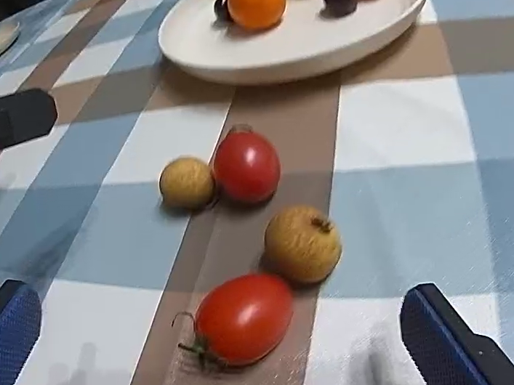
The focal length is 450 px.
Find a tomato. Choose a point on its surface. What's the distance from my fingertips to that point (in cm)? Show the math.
Where the fingertips would meet: pixel (223, 289), depth ≈ 12.9 cm
Tomato: pixel (243, 319), depth ≈ 13.5 cm
Forward = object depth - fingertip depth = 13.5 - 12.9 = 0.6 cm
Right of the fingertips ≈ 0.6 cm
Down from the fingertips ≈ 1.2 cm
Distance = √(forward² + right² + down²) = √(0.6² + 0.6² + 1.2²) = 1.5 cm
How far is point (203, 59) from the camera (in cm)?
31.0
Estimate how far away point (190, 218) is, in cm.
21.0
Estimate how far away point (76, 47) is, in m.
0.451
